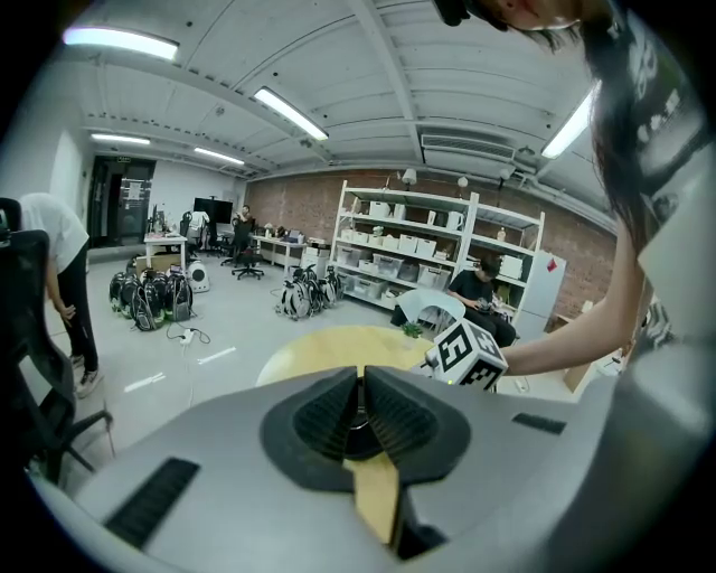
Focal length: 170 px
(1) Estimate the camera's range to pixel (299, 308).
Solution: Close to 6.2 feet.
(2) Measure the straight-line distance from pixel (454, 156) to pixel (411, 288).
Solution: Best guess: 6.7 feet.
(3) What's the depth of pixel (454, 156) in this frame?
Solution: That's 6.0 feet.
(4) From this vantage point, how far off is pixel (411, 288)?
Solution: 8.3 feet.
